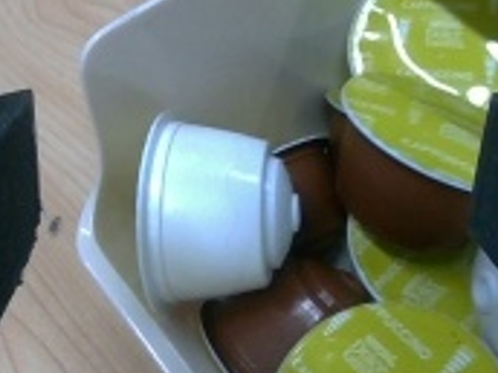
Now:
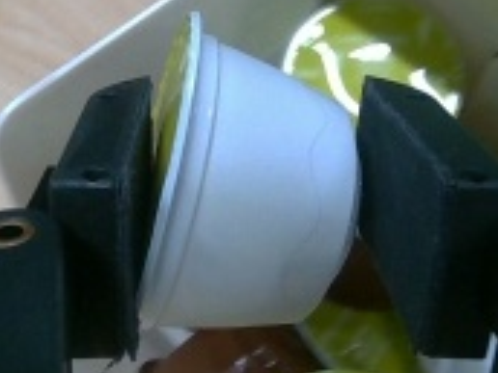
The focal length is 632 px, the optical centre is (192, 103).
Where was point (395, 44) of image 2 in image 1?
[464, 12]
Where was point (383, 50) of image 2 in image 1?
[452, 17]
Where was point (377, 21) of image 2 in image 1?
out of view
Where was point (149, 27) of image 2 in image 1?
out of view
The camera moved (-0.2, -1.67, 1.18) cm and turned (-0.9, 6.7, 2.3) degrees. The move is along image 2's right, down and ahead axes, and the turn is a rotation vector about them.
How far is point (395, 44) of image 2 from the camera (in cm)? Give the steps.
In image 1: (464, 12)
Lens distortion: small
Corrected for the turn = (464, 12) rotated by (0.9, -6.7, -2.3) degrees = (377, -3)
Shift in y = -3 - 44 = -47 px
Pixels from centre = -3 - 103 = -106 px
Depth = (focal length · move down - pixels from centre · move ahead) / shift = (632 · (-1.67) - (-106) · 1.18) / (-47) = (-1055.44 - (-125.08)) / (-47) = -930.36 / (-47) = 19.8 cm
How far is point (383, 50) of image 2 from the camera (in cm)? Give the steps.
In image 1: (452, 17)
Lens distortion: small
Corrected for the turn = (452, 17) rotated by (0.9, -6.7, -2.3) degrees = (366, 2)
Shift in y = 2 - 50 = -48 px
Pixels from centre = 2 - 103 = -101 px
Depth = (focal length · move down - pixels from centre · move ahead) / shift = (632 · (-1.67) - (-101) · 1.18) / (-48) = (-1055.44 - (-119.18)) / (-48) = -936.26 / (-48) = 19.5 cm
